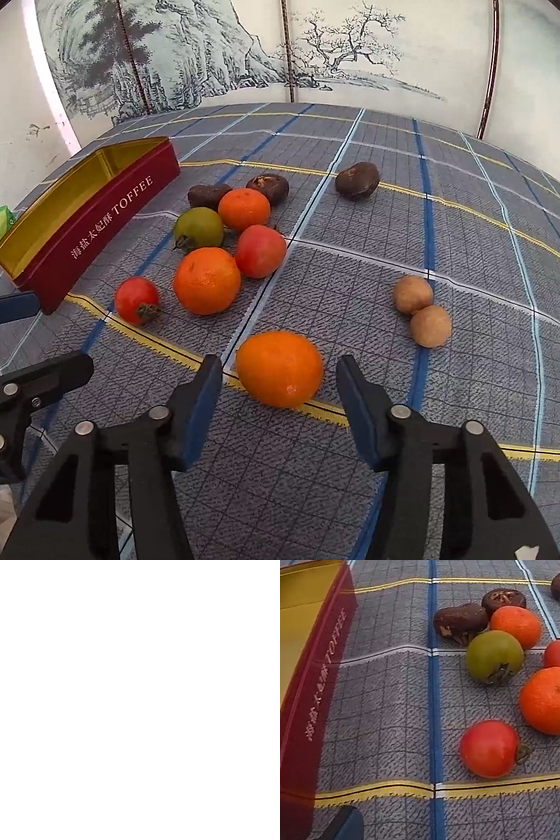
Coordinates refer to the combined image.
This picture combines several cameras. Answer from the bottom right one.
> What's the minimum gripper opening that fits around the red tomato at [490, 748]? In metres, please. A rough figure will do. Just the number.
0.03
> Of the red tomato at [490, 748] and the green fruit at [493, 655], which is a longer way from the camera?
green fruit
